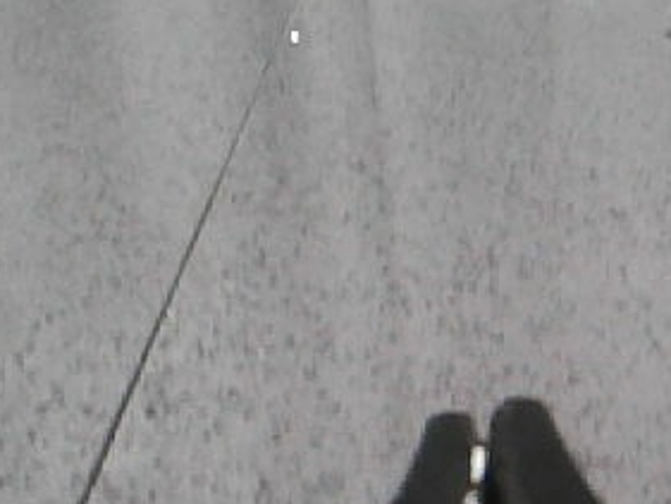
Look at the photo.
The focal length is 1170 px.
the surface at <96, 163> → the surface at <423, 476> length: 30.3 cm.
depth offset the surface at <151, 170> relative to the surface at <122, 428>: 11.4 cm.
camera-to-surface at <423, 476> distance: 9.9 cm.
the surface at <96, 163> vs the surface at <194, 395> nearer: The surface at <194, 395>.
